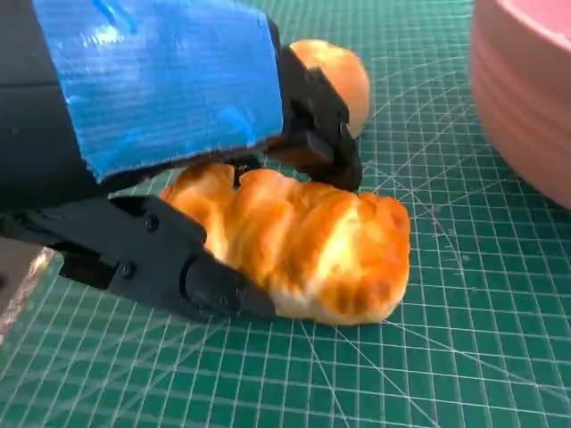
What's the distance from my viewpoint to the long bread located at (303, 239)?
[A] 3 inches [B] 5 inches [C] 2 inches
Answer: B
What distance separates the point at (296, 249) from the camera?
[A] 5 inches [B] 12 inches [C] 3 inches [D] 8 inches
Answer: A
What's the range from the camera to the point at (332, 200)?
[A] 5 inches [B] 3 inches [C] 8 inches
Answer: A
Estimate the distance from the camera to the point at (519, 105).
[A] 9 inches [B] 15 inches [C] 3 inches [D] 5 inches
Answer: D
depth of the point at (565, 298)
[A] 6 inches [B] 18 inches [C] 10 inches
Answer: A
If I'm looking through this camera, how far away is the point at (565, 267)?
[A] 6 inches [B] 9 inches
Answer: A
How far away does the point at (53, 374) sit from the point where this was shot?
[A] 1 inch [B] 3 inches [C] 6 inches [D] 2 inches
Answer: C
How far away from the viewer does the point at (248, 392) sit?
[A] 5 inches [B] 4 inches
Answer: A
